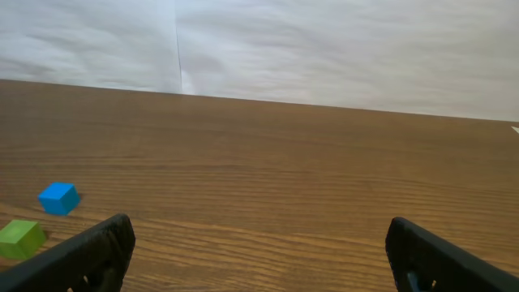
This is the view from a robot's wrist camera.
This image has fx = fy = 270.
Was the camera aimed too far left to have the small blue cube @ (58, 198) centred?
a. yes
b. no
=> b. no
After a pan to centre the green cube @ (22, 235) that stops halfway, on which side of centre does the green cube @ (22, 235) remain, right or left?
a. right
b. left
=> b. left
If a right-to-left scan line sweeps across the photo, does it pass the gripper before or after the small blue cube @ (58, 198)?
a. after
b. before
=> b. before
